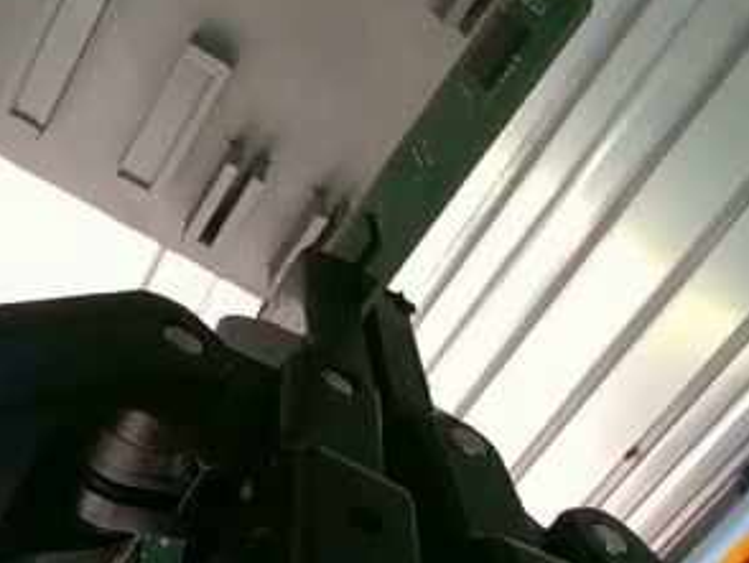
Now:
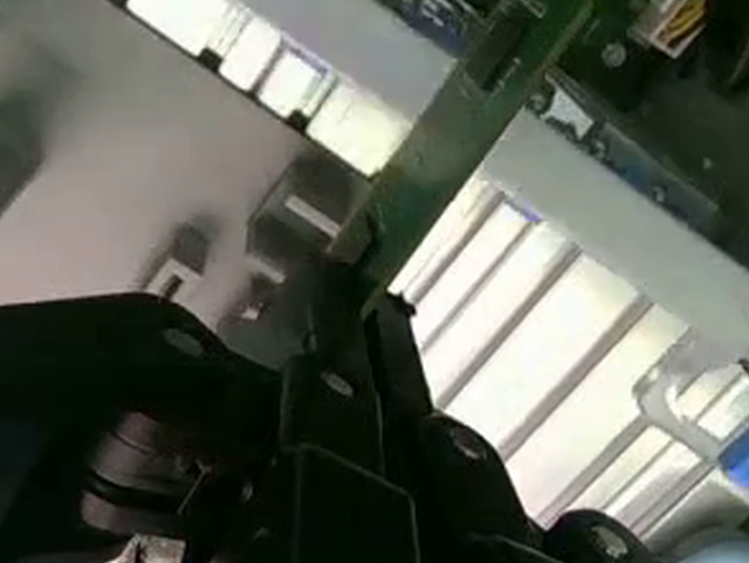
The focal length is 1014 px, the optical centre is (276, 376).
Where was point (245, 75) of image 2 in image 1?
out of view
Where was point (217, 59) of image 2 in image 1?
out of view
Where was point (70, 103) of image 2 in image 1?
out of view
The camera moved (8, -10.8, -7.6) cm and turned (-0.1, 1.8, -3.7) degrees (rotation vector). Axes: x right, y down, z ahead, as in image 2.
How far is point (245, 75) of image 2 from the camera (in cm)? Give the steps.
Same point in image 1: out of view, so can't triangulate
Depth by eye ≈ 37.1 cm
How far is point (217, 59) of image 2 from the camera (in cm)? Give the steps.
Same point in image 1: out of view, so can't triangulate
Depth by eye ≈ 37.0 cm
